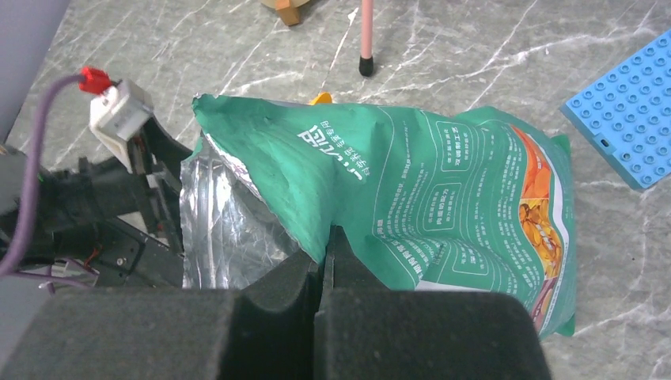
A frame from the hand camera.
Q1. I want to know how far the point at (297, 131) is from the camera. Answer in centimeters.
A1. approximately 15.0 cm

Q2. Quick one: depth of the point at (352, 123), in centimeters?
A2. approximately 16.1 cm

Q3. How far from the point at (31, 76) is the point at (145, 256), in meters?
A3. approximately 0.427 m

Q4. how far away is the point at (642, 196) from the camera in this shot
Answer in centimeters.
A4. approximately 39.2 cm

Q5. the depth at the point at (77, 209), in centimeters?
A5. approximately 31.8 cm

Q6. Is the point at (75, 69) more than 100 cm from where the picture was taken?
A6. nope

